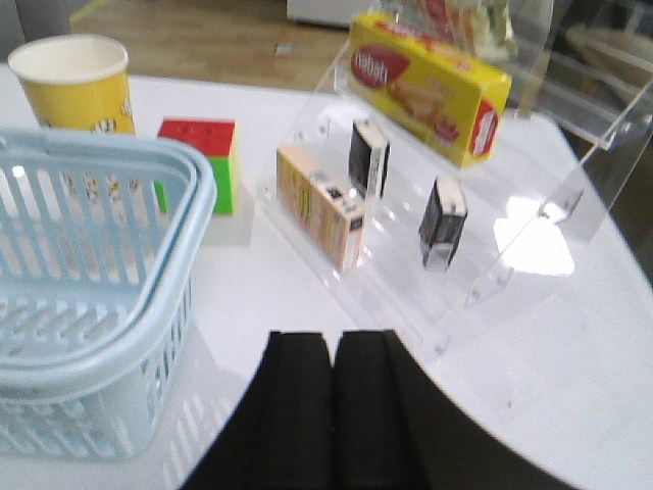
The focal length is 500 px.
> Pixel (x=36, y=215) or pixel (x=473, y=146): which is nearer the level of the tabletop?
pixel (x=36, y=215)
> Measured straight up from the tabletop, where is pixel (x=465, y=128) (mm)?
189
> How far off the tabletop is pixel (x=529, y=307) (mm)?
0
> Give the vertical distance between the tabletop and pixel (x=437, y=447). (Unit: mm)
342
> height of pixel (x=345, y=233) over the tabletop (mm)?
67
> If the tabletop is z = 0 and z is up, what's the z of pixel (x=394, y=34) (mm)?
231
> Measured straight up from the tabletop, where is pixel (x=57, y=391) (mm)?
176
